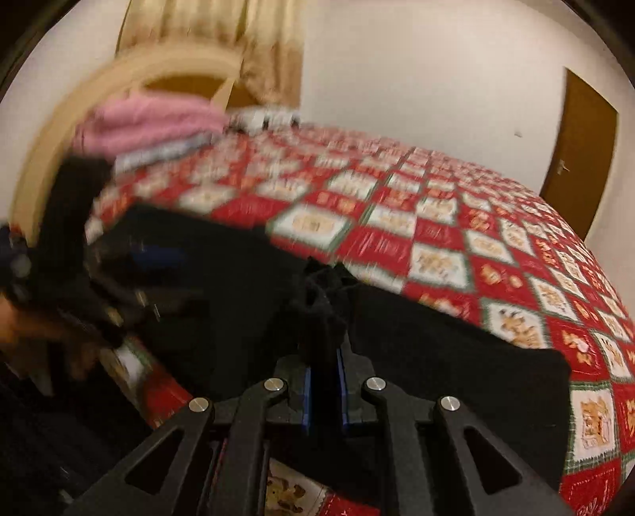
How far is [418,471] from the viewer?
0.041m

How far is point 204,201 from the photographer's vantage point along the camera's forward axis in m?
0.349

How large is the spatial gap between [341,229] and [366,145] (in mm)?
813

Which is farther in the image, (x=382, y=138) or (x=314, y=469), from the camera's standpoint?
(x=382, y=138)

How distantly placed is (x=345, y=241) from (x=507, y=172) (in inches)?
96.22

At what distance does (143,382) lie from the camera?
6.02 inches

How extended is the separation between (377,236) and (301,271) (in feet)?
0.483

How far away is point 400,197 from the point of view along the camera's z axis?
457 mm

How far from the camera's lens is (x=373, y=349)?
0.537 ft

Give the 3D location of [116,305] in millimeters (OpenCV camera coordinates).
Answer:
(-110, 18, 97)

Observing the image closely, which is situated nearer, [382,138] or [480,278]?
[480,278]

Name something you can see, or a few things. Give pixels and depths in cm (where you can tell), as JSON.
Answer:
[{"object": "headboard", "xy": [52, 151]}, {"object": "pink folded blanket", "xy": [159, 119], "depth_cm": 50.6}]

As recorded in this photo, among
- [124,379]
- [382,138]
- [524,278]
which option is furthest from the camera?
[382,138]

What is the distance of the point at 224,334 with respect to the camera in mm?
174

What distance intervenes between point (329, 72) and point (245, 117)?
150.3cm

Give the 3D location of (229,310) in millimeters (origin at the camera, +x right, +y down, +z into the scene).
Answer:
(-74, 31, 189)

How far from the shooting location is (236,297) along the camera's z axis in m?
0.199

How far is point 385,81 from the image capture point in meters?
1.664
